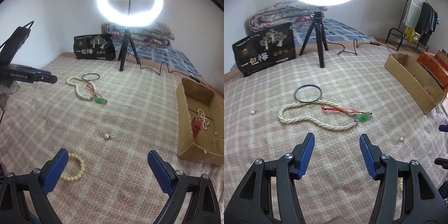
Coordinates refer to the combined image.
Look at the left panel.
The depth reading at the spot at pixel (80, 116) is 0.251 m.
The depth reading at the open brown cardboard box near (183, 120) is 0.202 m.
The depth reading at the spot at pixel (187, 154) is 0.157 m.
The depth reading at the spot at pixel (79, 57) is 0.545 m.
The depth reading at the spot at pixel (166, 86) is 0.358 m.
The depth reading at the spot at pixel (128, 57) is 0.549 m.
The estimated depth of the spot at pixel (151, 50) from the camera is 0.837 m.
